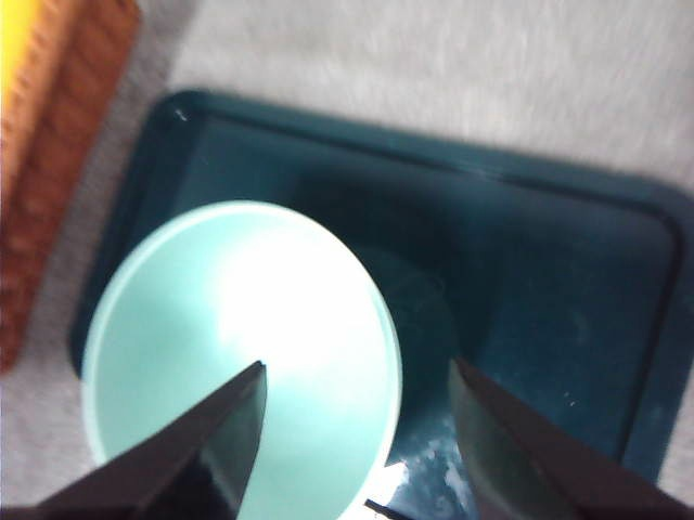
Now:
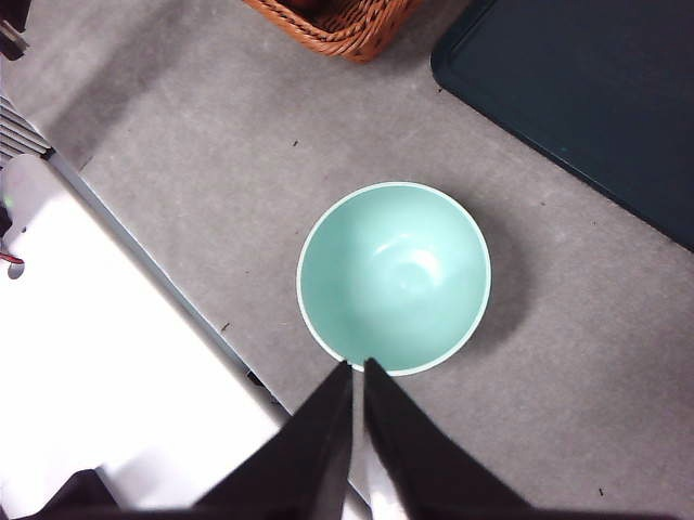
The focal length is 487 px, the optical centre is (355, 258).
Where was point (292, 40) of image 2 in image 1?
out of view
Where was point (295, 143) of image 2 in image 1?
out of view
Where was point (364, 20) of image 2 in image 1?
out of view
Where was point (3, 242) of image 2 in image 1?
out of view
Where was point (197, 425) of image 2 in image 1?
out of view
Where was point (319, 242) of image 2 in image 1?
out of view
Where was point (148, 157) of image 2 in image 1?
out of view
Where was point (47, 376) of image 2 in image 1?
out of view
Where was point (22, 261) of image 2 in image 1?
out of view
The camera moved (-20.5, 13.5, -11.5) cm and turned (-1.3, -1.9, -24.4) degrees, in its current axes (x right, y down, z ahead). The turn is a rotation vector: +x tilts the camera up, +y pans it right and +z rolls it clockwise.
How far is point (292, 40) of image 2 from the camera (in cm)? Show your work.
Same point in image 1: out of view, so can't triangulate
Estimated depth ≈ 42.8 cm
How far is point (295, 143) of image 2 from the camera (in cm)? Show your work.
Same point in image 1: out of view, so can't triangulate
Estimated depth ≈ 40.2 cm
